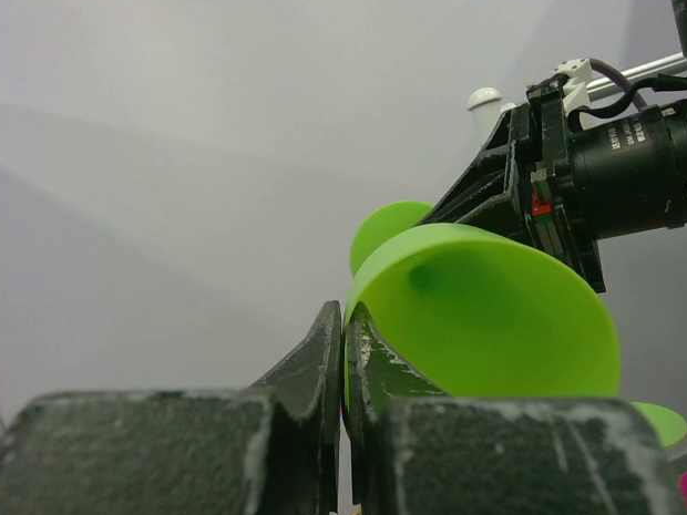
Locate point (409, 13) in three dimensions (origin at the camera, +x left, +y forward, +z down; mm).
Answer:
(-91, 588, -336)

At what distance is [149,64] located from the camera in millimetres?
558

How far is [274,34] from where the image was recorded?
1.871 ft

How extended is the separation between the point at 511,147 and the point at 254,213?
41.6cm

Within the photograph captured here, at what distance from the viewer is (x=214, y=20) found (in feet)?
1.85

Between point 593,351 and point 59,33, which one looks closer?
point 593,351

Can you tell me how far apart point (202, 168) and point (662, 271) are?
69.3 centimetres

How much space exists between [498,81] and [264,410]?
2.185 feet

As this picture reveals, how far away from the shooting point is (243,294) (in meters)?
0.58

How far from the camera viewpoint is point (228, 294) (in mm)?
580

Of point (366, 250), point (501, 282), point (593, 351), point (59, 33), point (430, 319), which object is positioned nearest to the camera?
point (593, 351)

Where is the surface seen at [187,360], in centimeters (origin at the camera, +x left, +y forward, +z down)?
(20.8, 58.1, 13.7)

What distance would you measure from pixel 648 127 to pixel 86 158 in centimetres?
60.0

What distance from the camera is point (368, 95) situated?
0.58 meters

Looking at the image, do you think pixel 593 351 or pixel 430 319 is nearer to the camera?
pixel 593 351

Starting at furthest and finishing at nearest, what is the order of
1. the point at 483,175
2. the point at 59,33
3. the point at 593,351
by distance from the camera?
the point at 59,33, the point at 483,175, the point at 593,351

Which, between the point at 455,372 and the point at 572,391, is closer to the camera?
the point at 572,391

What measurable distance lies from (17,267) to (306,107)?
16.83 inches

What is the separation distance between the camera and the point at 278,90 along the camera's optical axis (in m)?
0.57

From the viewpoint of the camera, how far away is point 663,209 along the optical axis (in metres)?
0.19

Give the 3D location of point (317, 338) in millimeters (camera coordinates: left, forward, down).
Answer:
(6, 108, 20)

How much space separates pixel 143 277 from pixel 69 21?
0.34m

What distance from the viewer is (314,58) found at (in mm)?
576
